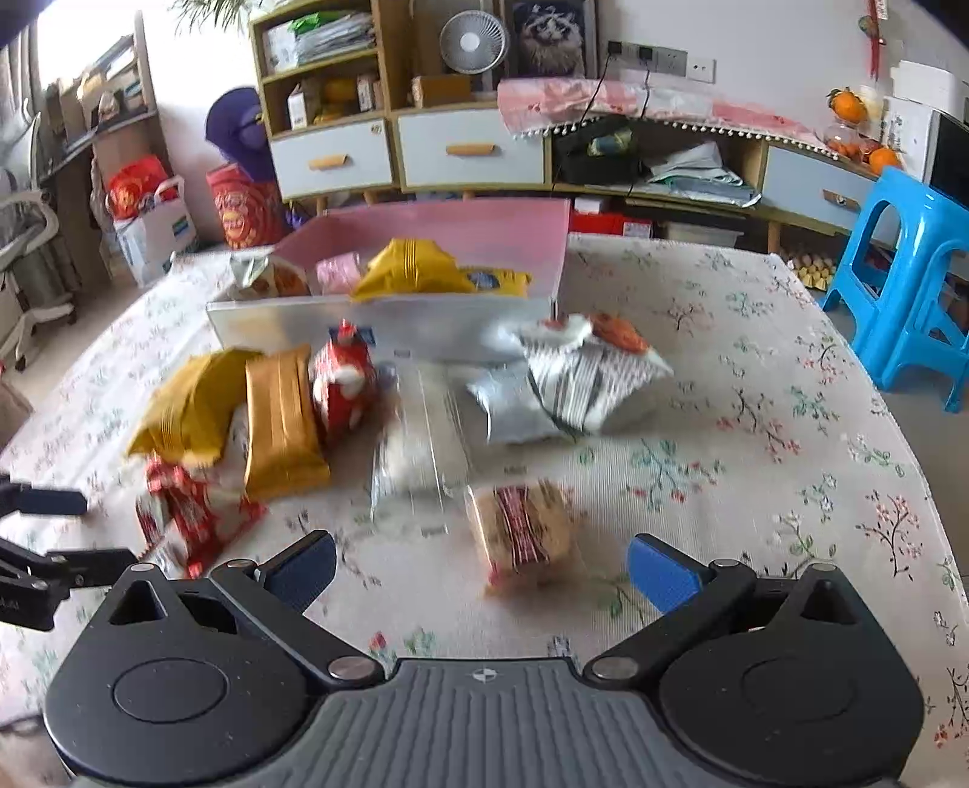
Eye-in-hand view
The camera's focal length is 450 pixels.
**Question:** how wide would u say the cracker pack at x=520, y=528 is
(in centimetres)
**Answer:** 4

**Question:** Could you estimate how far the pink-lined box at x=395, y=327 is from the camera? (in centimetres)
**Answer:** 26

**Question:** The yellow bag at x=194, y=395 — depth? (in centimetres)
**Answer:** 22

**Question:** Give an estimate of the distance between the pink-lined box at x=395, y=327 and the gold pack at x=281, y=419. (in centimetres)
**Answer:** 9

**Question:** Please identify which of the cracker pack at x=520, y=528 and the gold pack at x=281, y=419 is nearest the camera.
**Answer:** cracker pack

